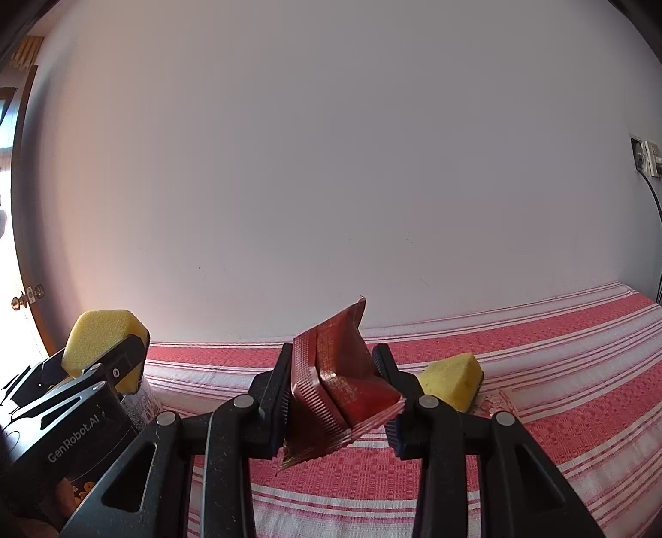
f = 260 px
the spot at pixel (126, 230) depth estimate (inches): 15.2
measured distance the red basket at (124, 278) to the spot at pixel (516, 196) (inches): Not in this picture.
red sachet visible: Yes.
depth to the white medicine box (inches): Not in view.
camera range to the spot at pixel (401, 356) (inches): 11.2
